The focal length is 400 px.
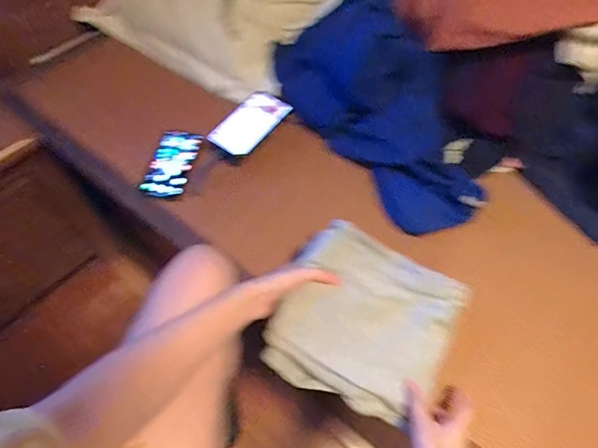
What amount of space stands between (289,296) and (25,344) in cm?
80.9

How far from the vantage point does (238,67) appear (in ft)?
2.835

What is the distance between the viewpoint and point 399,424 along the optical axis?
1.658 ft

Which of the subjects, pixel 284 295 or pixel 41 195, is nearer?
pixel 284 295

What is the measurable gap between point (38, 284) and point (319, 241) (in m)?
0.763

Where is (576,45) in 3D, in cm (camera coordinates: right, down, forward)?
(44.9, -28.8, 64.1)

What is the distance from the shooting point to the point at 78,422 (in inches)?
13.35

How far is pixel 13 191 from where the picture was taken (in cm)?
75.0

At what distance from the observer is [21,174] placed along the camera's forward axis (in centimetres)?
73.1

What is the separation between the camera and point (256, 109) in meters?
0.772

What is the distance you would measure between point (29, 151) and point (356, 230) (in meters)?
0.591

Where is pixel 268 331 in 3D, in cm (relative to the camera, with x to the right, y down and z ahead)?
(-4.1, 14.4, 52.8)

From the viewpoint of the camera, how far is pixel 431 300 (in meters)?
0.552

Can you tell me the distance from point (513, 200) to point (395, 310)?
16.50 inches

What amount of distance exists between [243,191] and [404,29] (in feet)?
1.414

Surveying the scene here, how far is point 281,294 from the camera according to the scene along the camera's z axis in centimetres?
51.8

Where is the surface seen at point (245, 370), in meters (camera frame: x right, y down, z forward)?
(-0.117, 0.324, 0.876)

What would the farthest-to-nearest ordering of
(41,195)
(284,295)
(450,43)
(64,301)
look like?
(64,301) > (41,195) > (450,43) > (284,295)

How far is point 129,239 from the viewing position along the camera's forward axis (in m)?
1.052

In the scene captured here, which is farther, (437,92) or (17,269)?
(17,269)

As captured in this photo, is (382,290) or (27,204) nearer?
(382,290)

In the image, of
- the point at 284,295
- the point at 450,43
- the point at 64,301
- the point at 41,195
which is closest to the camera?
the point at 284,295

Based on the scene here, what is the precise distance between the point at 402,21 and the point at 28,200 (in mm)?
814
